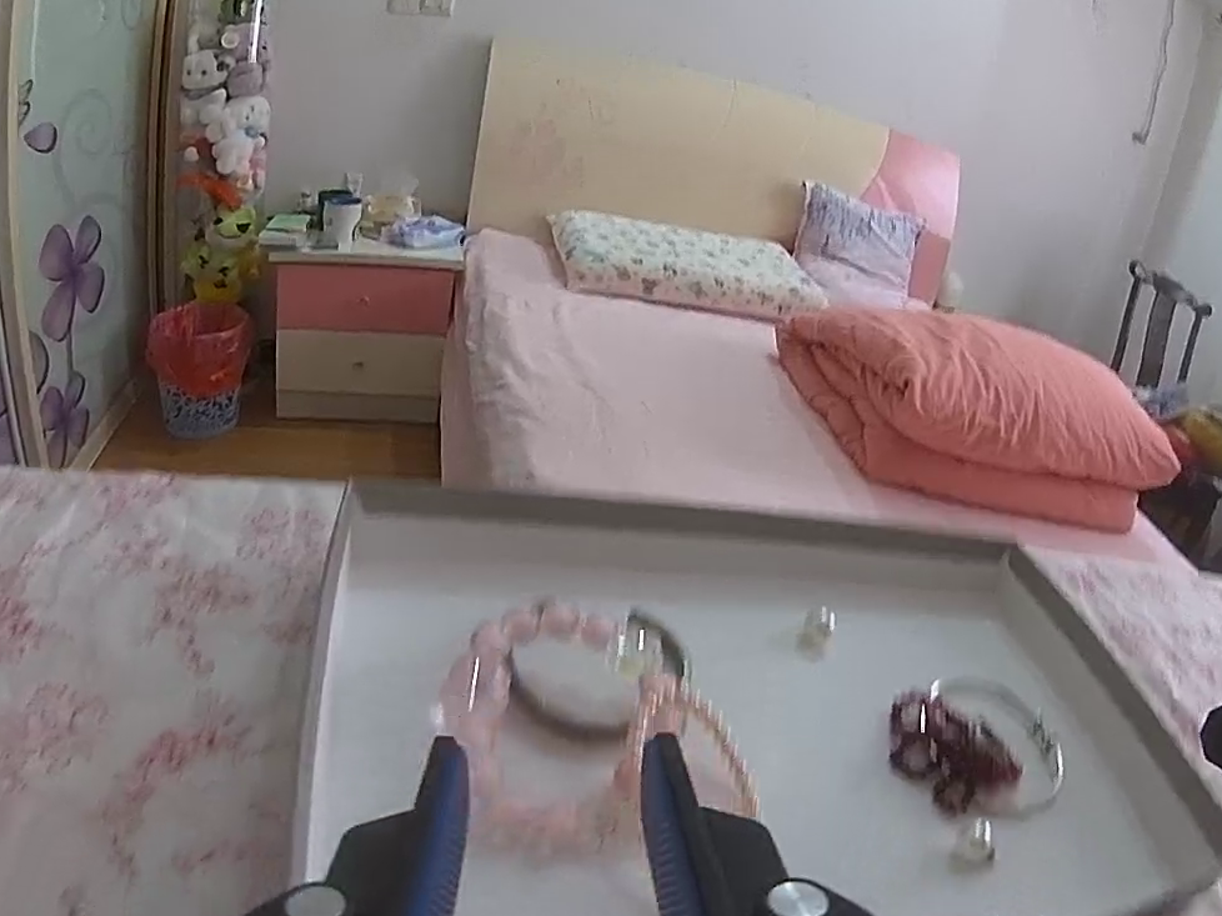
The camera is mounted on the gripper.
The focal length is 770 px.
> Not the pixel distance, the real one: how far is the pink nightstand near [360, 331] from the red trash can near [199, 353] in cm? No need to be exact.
40 cm
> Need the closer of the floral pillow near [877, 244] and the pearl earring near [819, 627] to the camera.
The pearl earring
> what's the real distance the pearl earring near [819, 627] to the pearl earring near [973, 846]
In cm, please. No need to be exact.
12 cm
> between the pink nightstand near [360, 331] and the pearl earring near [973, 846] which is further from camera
The pink nightstand
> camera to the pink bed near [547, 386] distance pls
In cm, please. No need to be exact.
124 cm
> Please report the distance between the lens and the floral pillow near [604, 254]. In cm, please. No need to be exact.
166 cm
